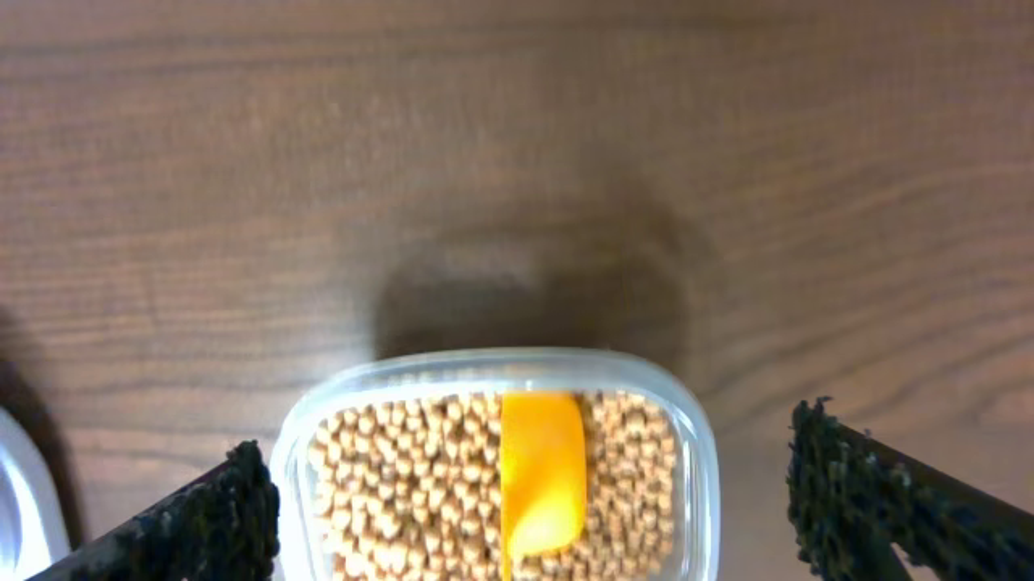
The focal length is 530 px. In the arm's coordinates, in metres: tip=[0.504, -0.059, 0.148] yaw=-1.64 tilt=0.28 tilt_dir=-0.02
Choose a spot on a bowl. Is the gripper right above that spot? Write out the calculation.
Bowl: at (443, 373)
Going straight down, the gripper lands at: (516, 350)
Error right in the picture ≈ -0.026 m
Error up in the picture ≈ -0.008 m
Picture right, in the arm's axes = (cos(yaw), sin(yaw)) = (cos(-1.64), sin(-1.64)) = (-0.069, -0.998)
Picture up, in the arm's axes = (-sin(yaw), cos(yaw)) = (0.998, -0.069)
Move = error right × picture right + error up × picture up = -0.026 × (-0.069, -0.998) + (-0.008) × (0.998, -0.069) = (-0.006, 0.026) m
New position = tip + move = (0.504, -0.059) + (-0.006, 0.026) = (0.498, -0.033) m
Length of the move = √((-0.006)² + 0.026²) = 0.027 m
Lined up (within 0.02 m)? 0.027 ≥ 0.02, so no
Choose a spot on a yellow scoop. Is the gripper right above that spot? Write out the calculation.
Yellow scoop: at (543, 436)
Going straight down, the gripper lands at: (516, 350)
Error right in the picture ≈ 0.009 m
Error up in the picture ≈ -0.031 m
Picture right, in the arm's axes = (cos(yaw), sin(yaw)) = (cos(-1.64), sin(-1.64)) = (-0.069, -0.998)
Picture up, in the arm's axes = (-sin(yaw), cos(yaw)) = (0.998, -0.069)
Move = error right × picture right + error up × picture up = 0.009 × (-0.069, -0.998) + (-0.031) × (0.998, -0.069) = (-0.032, -0.007) m
New position = tip + move = (0.504, -0.059) + (-0.032, -0.007) = (0.472, -0.066) m
Length of the move = √((-0.032)² + (-0.007)²) = 0.033 m
Lined up (within 0.02 m)? 0.033 ≥ 0.02, so no
